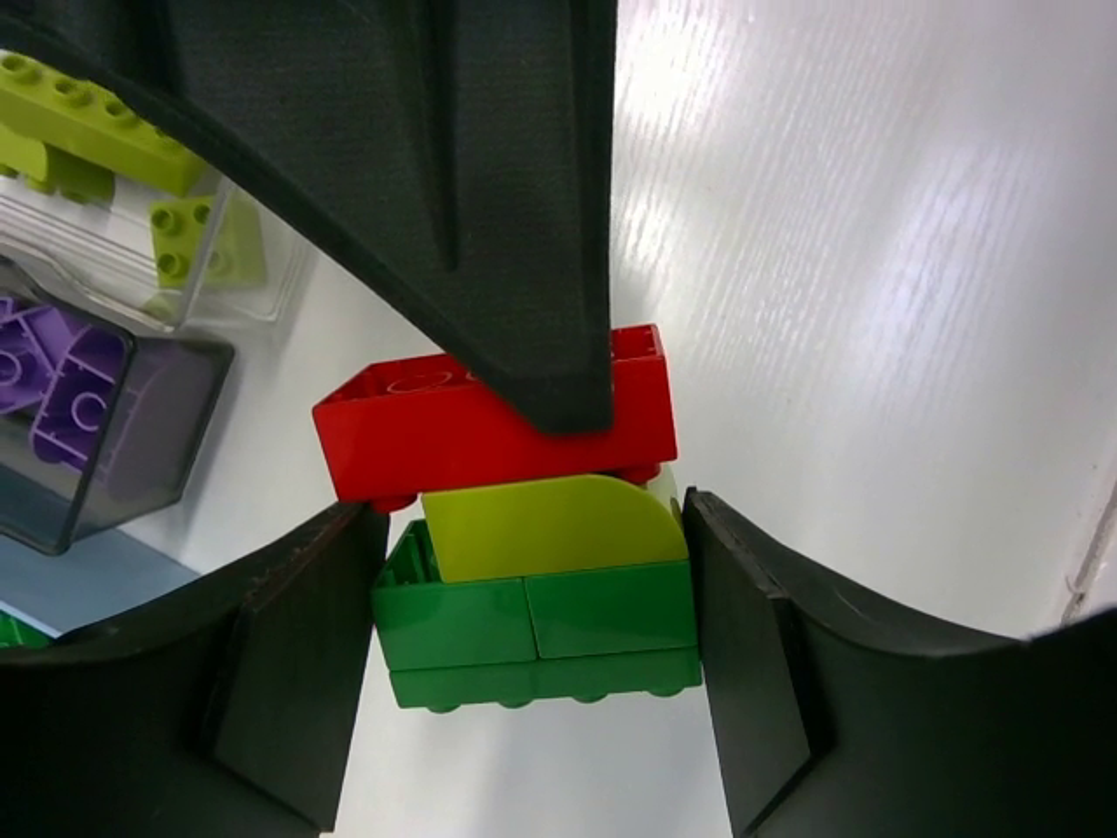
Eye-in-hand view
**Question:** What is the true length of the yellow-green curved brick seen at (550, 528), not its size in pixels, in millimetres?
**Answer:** 44 mm.

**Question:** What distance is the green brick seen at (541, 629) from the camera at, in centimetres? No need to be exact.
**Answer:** 13 cm.

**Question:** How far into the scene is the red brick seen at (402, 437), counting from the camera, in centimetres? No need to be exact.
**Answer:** 12 cm.

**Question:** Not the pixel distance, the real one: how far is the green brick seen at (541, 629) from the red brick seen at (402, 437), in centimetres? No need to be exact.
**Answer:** 4 cm.

